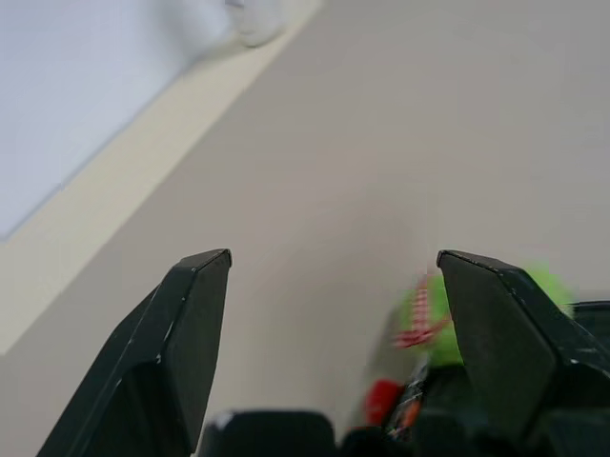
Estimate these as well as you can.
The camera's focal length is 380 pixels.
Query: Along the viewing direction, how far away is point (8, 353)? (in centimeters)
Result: 29.7 cm
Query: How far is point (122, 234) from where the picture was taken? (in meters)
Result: 0.348 m
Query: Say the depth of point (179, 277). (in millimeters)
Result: 76 mm
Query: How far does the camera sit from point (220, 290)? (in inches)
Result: 3.7 in
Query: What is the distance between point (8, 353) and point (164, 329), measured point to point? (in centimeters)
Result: 32.7 cm
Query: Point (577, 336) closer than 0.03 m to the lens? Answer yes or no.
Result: no
